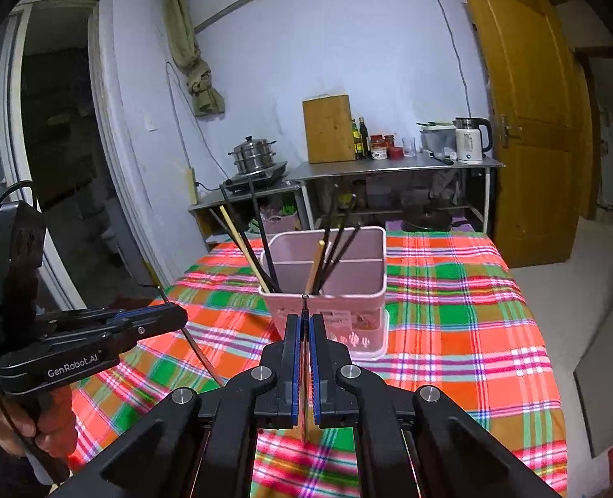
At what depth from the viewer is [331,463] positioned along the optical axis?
0.186 metres

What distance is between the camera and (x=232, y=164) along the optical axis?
1.787 meters

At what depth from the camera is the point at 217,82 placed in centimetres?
150.4

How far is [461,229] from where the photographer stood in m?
1.202

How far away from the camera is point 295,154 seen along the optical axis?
1.689 m

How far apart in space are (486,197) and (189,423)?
1.480 meters

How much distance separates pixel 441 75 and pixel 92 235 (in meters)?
3.801

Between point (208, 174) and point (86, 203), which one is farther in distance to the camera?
point (86, 203)

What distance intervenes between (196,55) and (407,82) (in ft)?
4.622

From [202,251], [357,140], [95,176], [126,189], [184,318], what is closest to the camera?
[184,318]

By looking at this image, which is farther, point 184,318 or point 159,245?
point 159,245

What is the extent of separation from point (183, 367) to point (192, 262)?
1.345 meters

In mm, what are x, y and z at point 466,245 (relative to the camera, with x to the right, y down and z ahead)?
(354, -11, 484)

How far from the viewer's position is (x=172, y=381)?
310mm

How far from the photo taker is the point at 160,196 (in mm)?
1278

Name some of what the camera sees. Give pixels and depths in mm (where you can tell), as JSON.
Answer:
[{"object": "holder", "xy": [324, 278], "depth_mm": 255}, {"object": "thin chopstick", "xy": [304, 305]}]

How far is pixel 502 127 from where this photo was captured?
3.125 feet

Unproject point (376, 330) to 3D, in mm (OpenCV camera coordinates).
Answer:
(81, 93, 276)
